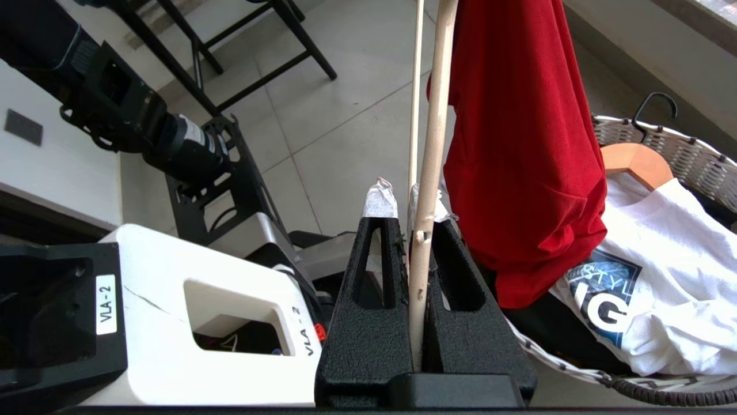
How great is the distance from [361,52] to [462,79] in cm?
98.1

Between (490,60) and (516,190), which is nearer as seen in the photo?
(490,60)

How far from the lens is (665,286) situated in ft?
1.379

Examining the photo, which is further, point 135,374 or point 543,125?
point 543,125

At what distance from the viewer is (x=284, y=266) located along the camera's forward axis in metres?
0.478

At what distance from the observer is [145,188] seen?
4.651ft

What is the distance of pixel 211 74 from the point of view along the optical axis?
1523mm

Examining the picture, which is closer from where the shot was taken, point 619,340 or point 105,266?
point 105,266

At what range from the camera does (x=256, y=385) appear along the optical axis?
0.295 m

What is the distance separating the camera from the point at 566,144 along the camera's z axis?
0.361 meters

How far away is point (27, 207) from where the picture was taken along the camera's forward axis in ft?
3.285

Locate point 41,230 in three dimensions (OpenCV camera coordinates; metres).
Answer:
(-0.951, 0.067, 1.063)

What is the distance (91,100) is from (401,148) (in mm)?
761

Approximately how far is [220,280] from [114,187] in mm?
1223

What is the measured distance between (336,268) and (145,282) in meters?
0.447

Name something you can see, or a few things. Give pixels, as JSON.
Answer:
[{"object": "wooden hanger", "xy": [636, 164]}]

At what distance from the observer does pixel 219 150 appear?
0.581 meters

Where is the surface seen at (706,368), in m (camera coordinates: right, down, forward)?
(0.328, 0.159, 0.364)
